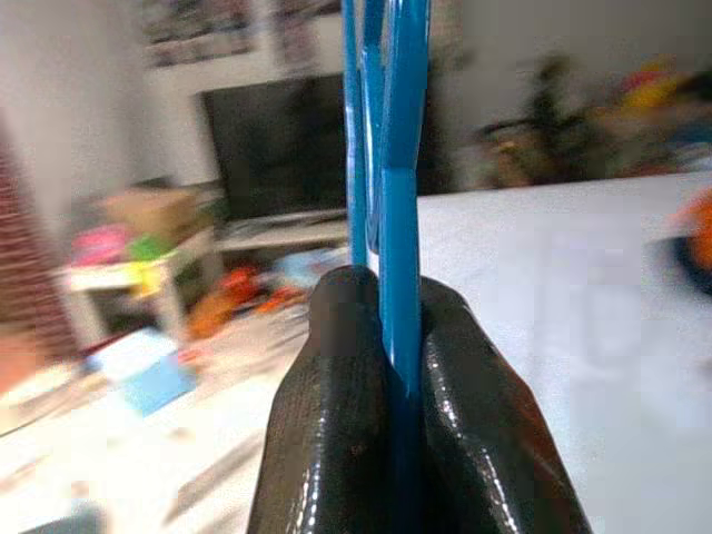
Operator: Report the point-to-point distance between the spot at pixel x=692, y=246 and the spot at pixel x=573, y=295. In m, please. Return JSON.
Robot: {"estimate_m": 0.105}
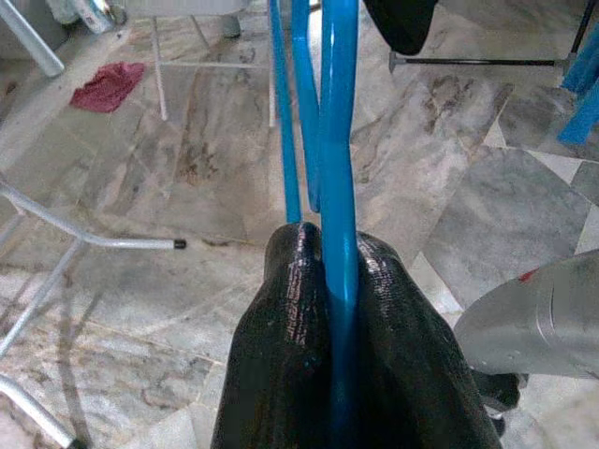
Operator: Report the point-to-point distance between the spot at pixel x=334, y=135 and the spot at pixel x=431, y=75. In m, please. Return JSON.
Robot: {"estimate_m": 1.412}
